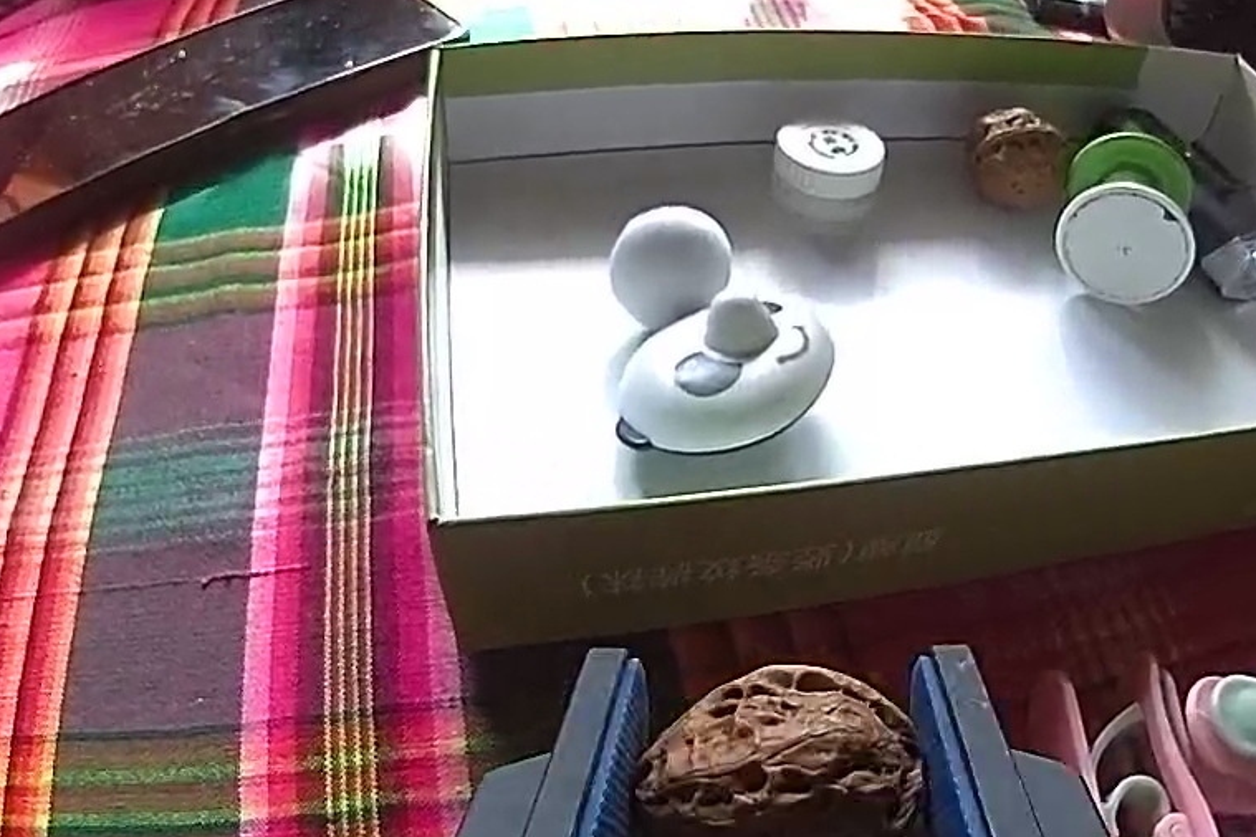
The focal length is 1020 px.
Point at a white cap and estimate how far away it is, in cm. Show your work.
Pixel: (828, 159)
Opposite edges: (775, 162), (884, 162)
Apparent size = 884 - 775 = 109 px
Physical size: about 2.6 cm
Distance = focal length * physical size / apparent size = 1020 * 2.6 / 109 = 24.3 cm
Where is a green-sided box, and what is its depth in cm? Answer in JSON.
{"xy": [944, 548], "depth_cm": 16.9}
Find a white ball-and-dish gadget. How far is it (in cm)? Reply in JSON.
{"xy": [720, 369], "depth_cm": 18.1}
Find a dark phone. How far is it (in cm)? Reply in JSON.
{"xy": [194, 95], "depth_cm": 25.4}
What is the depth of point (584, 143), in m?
0.26
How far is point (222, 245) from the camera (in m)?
0.23
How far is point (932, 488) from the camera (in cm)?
15.4
